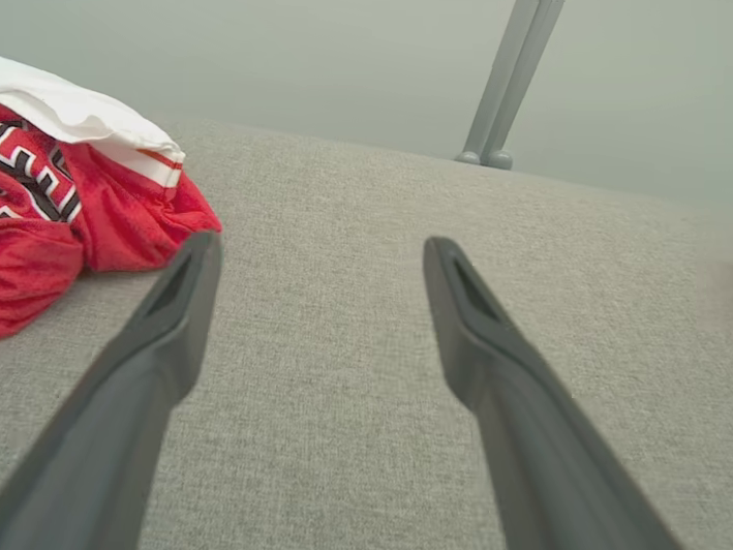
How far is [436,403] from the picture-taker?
8.85 inches

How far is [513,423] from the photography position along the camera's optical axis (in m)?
0.072

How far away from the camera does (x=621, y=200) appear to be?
44.9 cm

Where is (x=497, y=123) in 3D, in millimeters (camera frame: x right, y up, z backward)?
(186, 218, -729)

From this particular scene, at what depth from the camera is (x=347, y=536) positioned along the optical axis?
0.179m

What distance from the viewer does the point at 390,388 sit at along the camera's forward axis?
0.225 m

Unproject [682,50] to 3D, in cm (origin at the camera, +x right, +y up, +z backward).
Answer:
(42.1, 30.0, -68.5)

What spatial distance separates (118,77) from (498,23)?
0.507m

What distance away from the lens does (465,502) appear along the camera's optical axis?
0.197 meters

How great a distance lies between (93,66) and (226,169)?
44.7 cm

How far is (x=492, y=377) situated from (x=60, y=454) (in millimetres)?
58

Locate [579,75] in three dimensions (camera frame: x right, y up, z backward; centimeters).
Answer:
(28.9, 27.3, -69.7)

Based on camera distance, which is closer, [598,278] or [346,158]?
[598,278]

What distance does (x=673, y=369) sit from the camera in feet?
0.903

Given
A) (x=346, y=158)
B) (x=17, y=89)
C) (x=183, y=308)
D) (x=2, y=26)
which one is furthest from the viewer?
(x=2, y=26)

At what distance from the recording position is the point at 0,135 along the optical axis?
189 millimetres

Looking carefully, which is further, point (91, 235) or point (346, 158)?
point (346, 158)

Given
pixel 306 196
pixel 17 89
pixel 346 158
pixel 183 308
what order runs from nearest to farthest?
pixel 183 308
pixel 17 89
pixel 306 196
pixel 346 158

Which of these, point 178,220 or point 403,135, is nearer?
point 178,220

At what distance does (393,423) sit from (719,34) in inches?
29.47

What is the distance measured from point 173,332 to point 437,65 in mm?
661

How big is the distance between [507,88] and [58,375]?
667 mm

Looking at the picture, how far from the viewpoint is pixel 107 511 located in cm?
5.9
